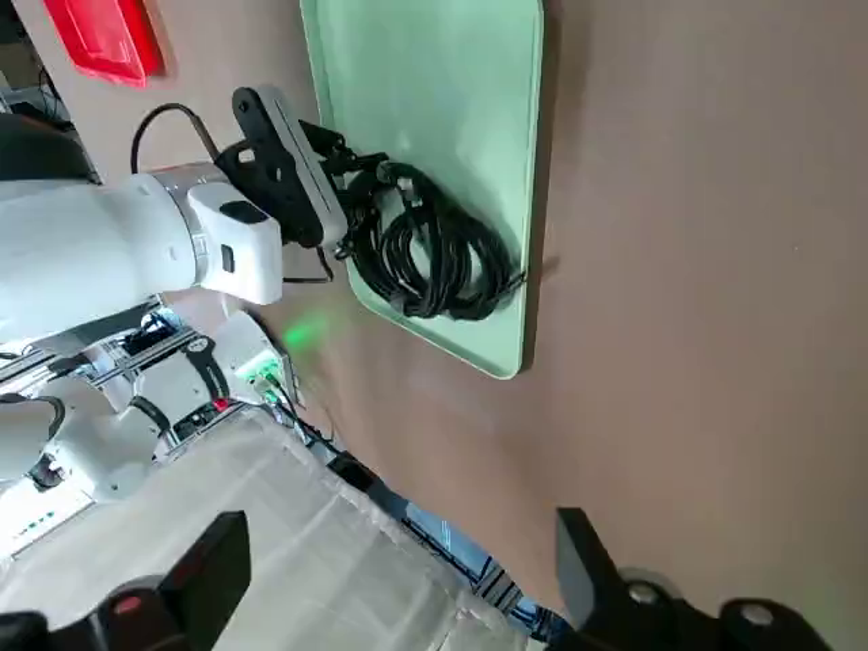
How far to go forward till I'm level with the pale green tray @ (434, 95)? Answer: Approx. 322 mm.
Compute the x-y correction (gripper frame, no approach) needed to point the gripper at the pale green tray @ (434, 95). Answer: 6 mm to the right and 219 mm up.
